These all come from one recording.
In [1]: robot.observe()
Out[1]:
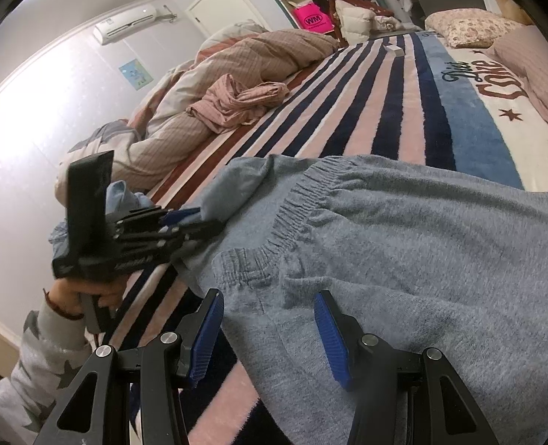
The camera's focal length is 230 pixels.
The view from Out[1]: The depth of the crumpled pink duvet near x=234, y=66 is 61 cm.
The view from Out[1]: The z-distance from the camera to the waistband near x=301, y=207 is 15 cm.
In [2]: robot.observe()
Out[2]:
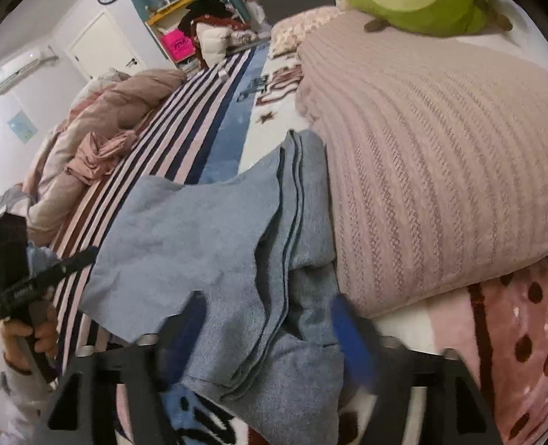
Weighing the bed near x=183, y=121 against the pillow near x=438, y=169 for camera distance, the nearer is the pillow.
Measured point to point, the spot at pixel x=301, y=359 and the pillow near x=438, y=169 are 12 cm apart.
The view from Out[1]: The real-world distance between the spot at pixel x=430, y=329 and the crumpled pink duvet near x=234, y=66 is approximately 79 cm.
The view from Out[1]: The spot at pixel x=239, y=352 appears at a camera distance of 12 cm.
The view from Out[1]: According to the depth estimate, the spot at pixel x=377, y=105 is 30 cm from the camera.
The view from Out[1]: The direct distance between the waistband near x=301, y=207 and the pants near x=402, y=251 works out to 7 cm.
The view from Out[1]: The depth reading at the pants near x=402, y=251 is 10 cm.
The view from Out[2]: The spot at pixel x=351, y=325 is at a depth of 8 cm.
